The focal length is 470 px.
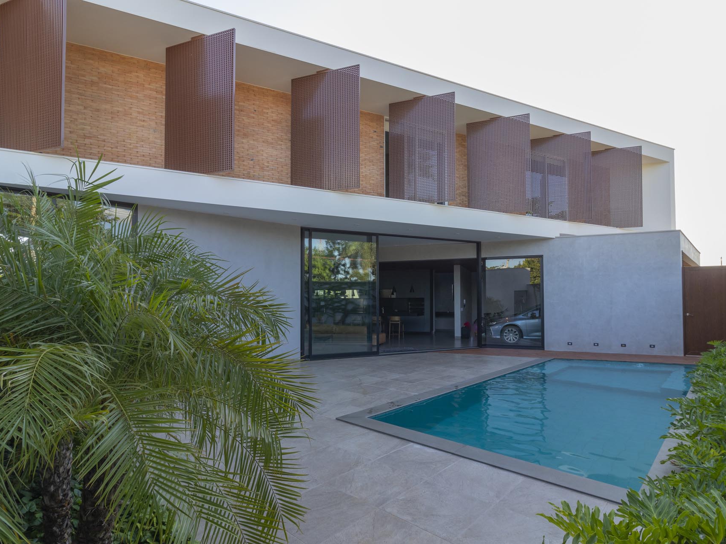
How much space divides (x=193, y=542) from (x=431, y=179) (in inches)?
394

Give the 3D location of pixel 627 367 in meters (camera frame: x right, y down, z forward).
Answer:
(5.86, 2.12, 10.17)

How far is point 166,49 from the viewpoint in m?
8.87

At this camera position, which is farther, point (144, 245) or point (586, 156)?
point (586, 156)

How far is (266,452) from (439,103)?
1048 cm

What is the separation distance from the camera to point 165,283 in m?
3.04

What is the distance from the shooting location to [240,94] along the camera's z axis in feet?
33.7

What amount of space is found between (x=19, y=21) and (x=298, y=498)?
8.39m

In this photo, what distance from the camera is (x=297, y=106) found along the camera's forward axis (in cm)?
1005

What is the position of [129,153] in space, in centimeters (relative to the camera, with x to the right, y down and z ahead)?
(-439, -225, 899)

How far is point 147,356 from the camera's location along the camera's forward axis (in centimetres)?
226

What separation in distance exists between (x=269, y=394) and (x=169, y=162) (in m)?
7.48

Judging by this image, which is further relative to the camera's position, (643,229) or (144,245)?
(643,229)

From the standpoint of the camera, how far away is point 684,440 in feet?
11.3

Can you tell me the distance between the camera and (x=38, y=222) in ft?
8.75

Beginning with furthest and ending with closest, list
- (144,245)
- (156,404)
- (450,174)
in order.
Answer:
(450,174), (144,245), (156,404)

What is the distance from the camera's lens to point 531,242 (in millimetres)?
13011

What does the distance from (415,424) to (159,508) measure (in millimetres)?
4703

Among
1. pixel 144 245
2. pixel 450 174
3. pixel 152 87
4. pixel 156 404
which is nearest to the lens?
pixel 156 404

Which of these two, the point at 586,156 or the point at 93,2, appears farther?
the point at 586,156

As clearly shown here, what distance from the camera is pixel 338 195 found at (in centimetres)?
948

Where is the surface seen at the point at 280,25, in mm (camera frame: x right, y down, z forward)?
(-2269, -6807, 13006)

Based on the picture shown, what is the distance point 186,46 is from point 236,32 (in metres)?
0.95
